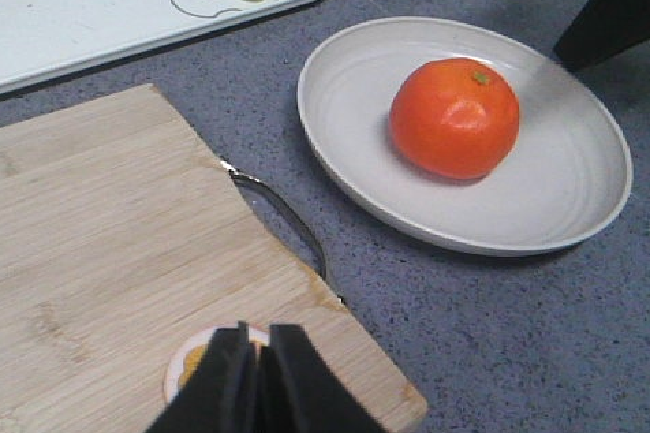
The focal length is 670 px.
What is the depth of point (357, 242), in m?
0.359
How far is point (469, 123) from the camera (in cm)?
35.8
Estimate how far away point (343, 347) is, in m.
0.295
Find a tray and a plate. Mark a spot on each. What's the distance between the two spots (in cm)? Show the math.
Tray: at (66, 14), depth ~ 44.7 cm
Plate: at (557, 189), depth ~ 40.4 cm
Gap across the image ~ 32.9 cm
Depth gap = 44.7 - 40.4 = 4.3 cm
Distance = sqrt(gap across the image**2 + depth gap**2) = sqrt(32.9**2 + 4.3**2) = 33.2 cm
